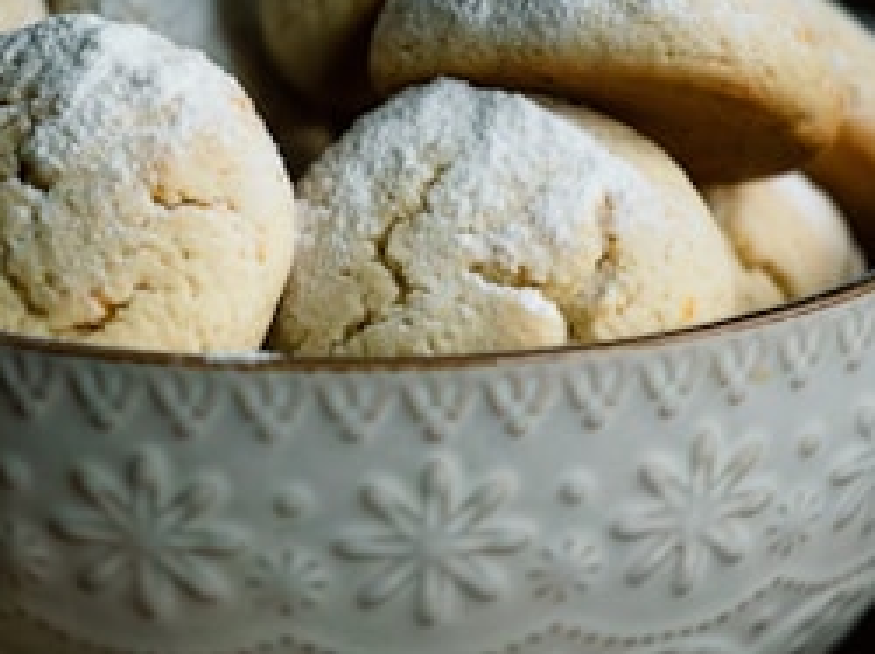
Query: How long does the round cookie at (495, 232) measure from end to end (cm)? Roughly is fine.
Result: Approx. 4 centimetres
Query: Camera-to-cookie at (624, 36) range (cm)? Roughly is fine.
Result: Approx. 43 centimetres
